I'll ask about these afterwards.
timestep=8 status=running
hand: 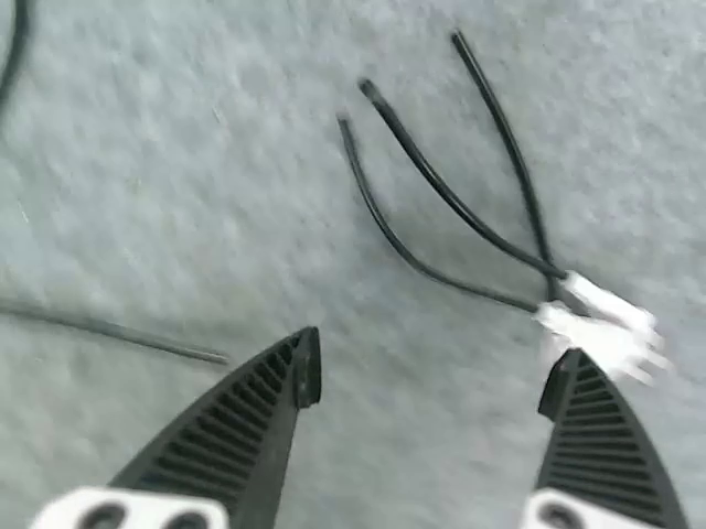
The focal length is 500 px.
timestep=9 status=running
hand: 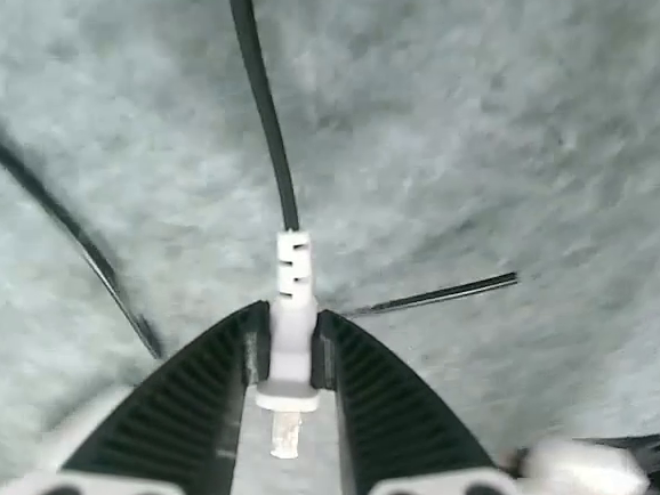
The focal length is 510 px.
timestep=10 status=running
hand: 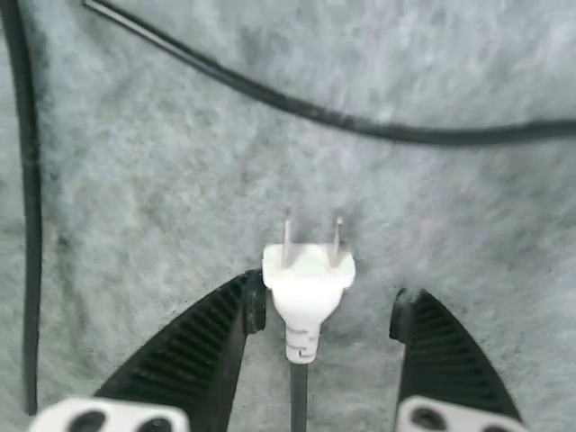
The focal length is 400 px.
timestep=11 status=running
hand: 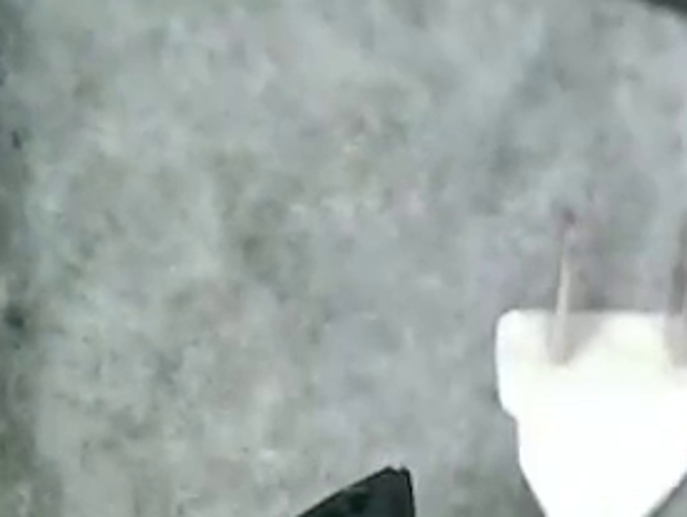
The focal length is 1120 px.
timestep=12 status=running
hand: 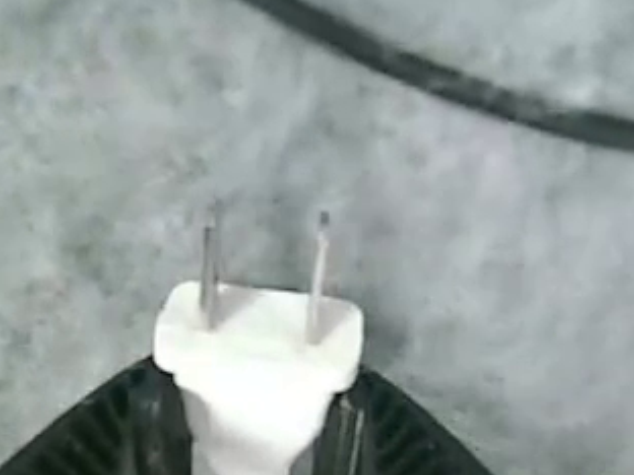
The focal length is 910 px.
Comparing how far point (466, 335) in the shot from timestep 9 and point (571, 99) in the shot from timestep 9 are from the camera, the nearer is point (571, 99) in the shot from timestep 9.
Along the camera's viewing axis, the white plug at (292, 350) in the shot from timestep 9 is 12.3 cm out.
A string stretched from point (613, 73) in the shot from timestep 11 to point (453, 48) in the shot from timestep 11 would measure 1.6 cm.
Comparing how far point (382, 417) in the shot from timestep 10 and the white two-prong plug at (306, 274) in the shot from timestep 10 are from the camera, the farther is point (382, 417) in the shot from timestep 10.
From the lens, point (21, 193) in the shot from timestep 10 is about 11.6 cm away.
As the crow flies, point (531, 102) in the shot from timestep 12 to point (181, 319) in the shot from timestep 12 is 5.3 cm.
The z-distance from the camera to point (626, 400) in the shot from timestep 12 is 12.7 cm.
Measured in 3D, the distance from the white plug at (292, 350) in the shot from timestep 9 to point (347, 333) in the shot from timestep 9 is 1.4 cm.
